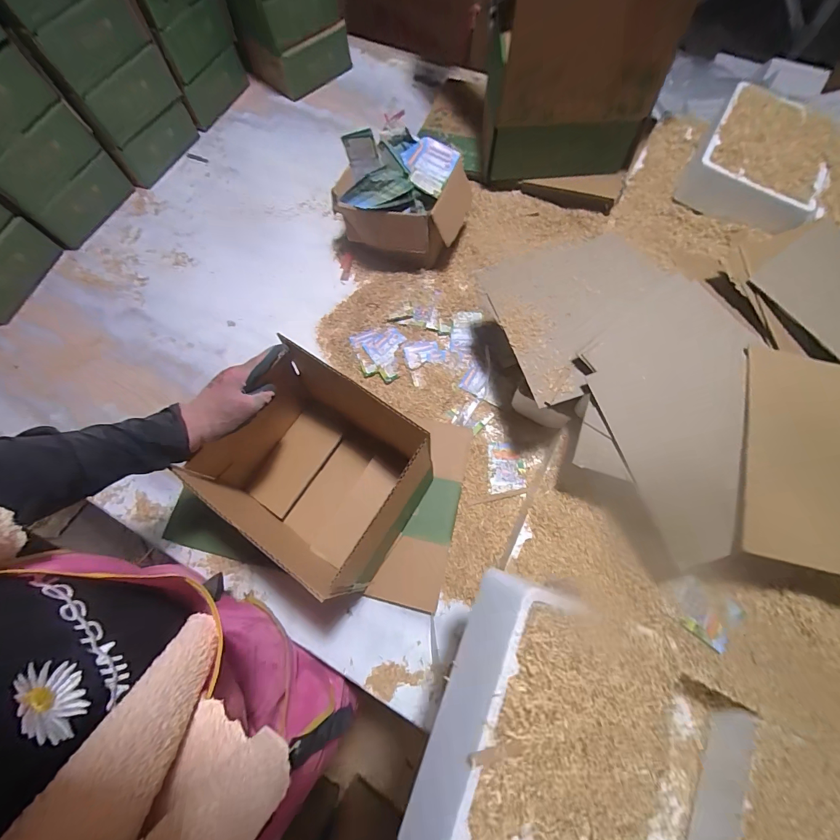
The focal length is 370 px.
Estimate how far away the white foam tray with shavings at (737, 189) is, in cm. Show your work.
Opposite edges: (693, 152), (827, 211)
True size ≈ 25.1 cm
Size in pixels = √((827 − 693)² + (211 − 152)²) = 146 px
Distance = focal length × true size ÷ size in pixels = 370 × 25.1 ÷ 146 = 63.6 cm
